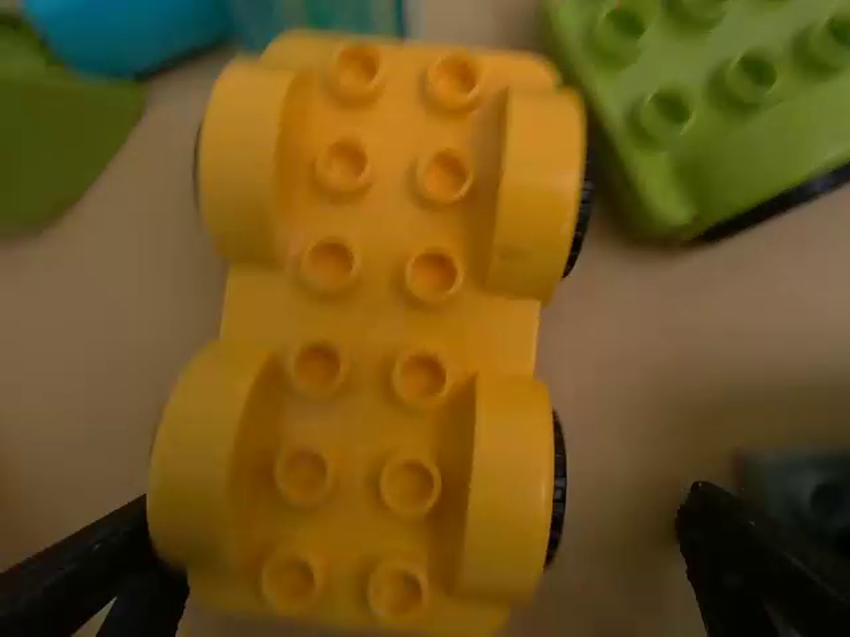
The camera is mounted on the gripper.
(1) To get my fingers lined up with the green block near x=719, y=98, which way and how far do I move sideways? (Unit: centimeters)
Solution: 4.9 centimeters right
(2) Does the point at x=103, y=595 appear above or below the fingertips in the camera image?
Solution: below
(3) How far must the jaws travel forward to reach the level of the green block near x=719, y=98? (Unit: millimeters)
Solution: 27 millimeters
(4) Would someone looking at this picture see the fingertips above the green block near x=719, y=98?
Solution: no
